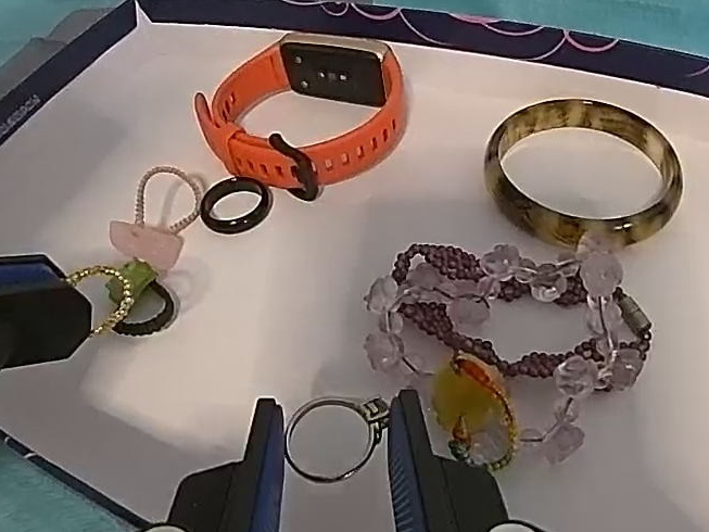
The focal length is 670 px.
(1) Planning a pinch grasp on the orange watch: how wide is it? Give it in inches.
Solution: 3 in
